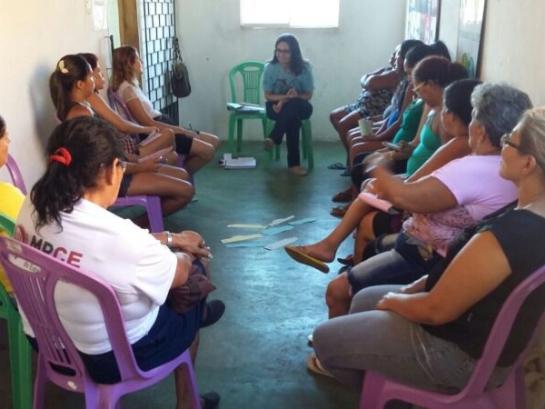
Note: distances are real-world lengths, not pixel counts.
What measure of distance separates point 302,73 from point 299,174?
92 cm

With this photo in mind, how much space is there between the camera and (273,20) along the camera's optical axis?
21.3 ft

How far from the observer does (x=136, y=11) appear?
5168mm

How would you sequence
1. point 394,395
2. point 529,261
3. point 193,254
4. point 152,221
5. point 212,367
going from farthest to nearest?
point 152,221, point 212,367, point 193,254, point 394,395, point 529,261

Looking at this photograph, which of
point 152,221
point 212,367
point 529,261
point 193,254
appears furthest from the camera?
point 152,221

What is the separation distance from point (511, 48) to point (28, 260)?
2157 millimetres

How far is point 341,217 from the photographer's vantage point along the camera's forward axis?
13.9 feet

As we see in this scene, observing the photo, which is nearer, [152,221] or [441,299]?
[441,299]

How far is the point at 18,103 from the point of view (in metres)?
3.31

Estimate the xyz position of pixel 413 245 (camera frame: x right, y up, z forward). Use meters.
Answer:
(0.50, -0.15, 2.28)

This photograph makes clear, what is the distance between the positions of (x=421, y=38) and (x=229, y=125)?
6.61 feet

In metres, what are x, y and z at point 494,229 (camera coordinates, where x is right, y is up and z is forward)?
(0.53, -0.06, 1.53)

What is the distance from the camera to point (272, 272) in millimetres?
3444

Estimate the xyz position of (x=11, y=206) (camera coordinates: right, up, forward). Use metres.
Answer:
(-0.89, -0.01, 2.15)

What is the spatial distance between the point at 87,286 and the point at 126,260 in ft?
0.37

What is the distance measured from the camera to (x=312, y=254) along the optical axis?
278cm

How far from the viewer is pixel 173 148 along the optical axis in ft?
14.1

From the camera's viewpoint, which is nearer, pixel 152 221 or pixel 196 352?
pixel 196 352

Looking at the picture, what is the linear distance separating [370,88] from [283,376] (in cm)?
299

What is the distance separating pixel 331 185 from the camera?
16.5 ft

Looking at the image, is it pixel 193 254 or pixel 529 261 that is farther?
pixel 193 254

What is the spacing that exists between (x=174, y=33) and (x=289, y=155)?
2.00m

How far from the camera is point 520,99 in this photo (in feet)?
6.71
